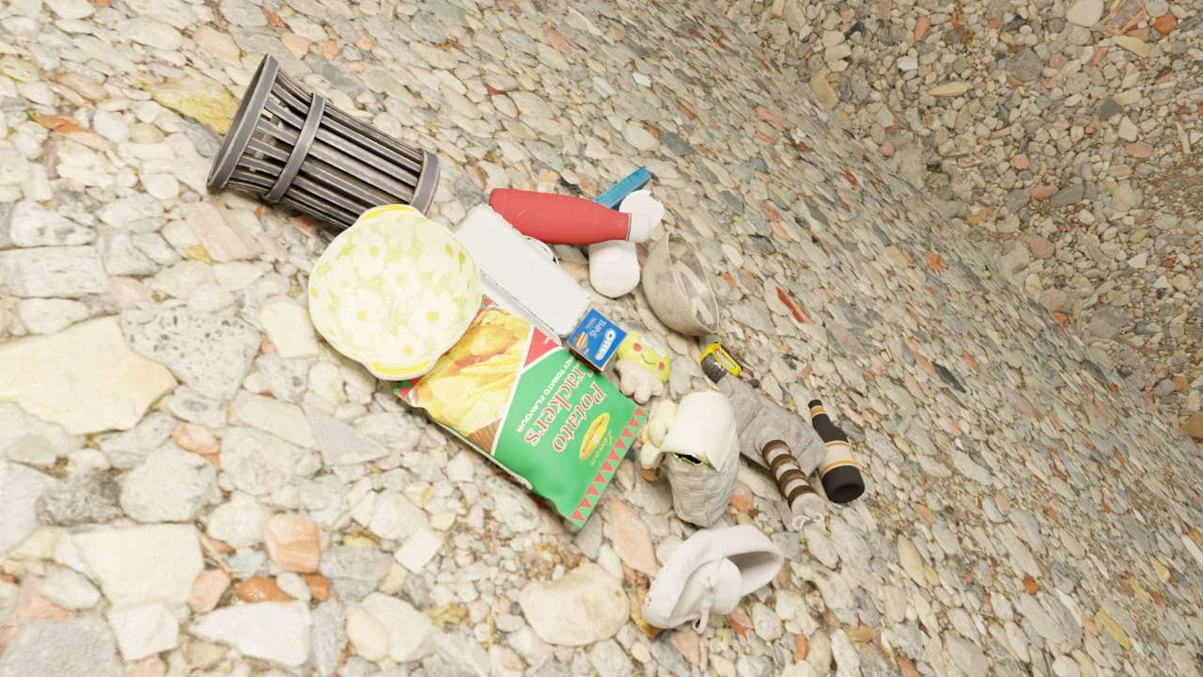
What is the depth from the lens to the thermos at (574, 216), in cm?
126.3
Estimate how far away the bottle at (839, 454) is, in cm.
137.2
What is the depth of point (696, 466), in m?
1.017
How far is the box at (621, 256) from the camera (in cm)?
132.5
